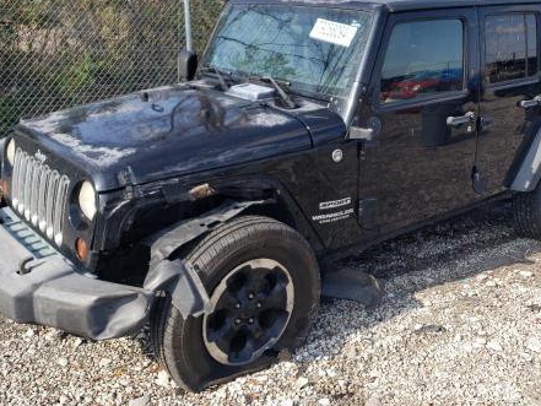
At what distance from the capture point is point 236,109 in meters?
3.50

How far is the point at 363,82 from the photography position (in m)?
3.39

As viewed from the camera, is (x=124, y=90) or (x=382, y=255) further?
(x=124, y=90)

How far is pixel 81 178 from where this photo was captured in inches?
116

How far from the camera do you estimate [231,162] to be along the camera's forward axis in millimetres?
3085

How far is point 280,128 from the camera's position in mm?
3257

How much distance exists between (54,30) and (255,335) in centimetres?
496

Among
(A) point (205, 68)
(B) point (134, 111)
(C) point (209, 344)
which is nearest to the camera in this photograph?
(C) point (209, 344)

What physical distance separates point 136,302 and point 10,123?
4805 millimetres

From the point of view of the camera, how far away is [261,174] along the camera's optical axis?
3181 mm

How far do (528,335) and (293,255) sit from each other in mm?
1518

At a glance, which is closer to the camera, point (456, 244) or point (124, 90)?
point (456, 244)

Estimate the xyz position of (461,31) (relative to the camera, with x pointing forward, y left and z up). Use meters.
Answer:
(3.87, -1.22, 1.10)

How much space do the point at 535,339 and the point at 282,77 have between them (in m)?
2.13

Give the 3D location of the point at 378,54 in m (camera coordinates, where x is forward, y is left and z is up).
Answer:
(3.43, -0.60, 0.83)

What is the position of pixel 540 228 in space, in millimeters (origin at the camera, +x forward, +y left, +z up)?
(4716, -2096, -202)

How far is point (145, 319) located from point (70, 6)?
16.9 ft

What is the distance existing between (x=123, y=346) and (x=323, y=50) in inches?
79.5

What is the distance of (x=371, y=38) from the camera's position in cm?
341

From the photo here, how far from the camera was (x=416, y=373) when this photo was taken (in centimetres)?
323

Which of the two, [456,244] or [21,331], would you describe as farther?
[456,244]

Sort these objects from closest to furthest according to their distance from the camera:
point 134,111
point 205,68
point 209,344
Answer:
point 209,344 → point 134,111 → point 205,68

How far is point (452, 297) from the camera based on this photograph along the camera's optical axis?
13.1 feet
